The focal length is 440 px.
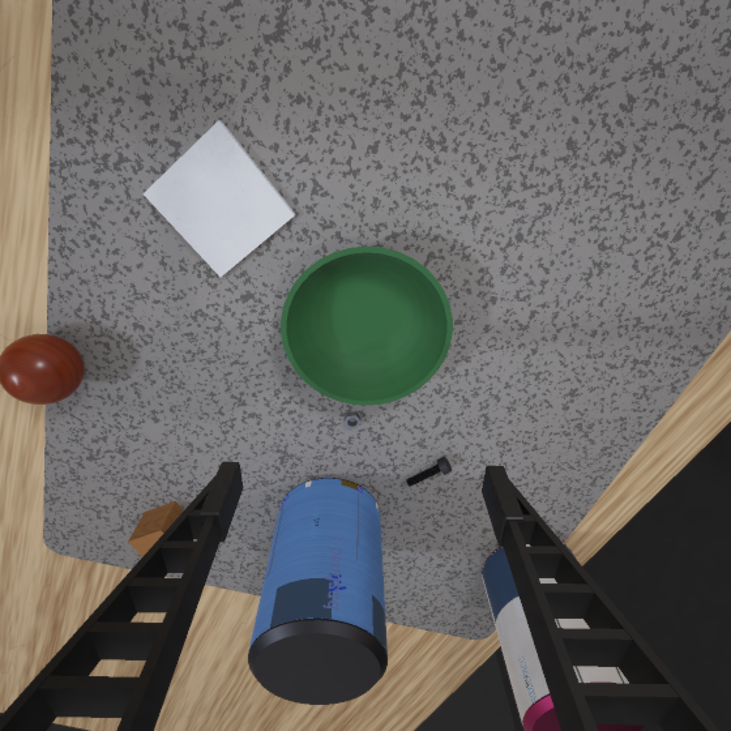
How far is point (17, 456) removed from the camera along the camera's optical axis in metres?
0.305

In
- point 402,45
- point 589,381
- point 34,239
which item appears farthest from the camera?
point 589,381

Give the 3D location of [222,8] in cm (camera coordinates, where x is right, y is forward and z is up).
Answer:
(-6.2, 19.1, 15.4)

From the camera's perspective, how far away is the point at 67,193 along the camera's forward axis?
0.738 ft

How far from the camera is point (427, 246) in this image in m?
0.239

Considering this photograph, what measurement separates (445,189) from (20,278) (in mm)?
239

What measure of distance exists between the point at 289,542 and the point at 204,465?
86mm

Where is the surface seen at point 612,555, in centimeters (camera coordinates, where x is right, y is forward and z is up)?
(36.9, 65.9, -28.3)

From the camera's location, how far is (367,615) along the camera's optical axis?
23.1 centimetres

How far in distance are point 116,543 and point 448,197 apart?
344mm

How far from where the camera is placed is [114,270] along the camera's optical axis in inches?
9.58

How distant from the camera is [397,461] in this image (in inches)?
12.09

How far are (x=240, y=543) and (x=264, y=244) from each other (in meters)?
0.233

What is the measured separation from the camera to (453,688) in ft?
1.463

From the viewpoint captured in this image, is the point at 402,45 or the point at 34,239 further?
the point at 34,239

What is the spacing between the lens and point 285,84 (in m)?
0.204

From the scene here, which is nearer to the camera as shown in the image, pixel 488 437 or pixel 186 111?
pixel 186 111
